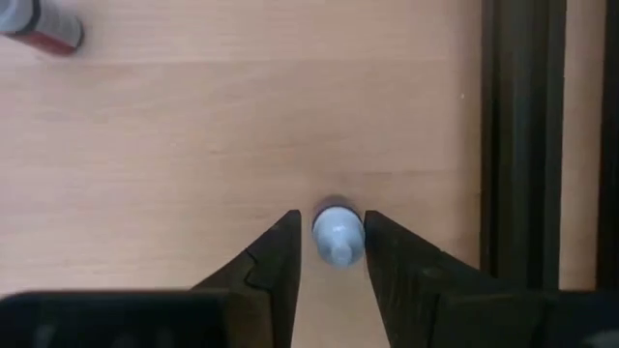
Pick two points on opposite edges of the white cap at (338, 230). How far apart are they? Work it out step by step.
Actual span ≈ 2.1 cm
Opposite edges: (338, 205), (338, 266)
Apparent span = 266 - 205 = 61 px
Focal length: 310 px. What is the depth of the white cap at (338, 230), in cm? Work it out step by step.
Distance = focal length × actual span / apparent span = 310 × 2.1 / 61 = 10.7 cm
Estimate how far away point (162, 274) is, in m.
0.132
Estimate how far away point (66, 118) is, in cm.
12.6
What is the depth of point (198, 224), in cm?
13.1
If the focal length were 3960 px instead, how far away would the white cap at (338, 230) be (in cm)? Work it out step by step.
Distance = focal length × actual span / apparent span = 3960 × 2.1 / 61 = 136.3 cm
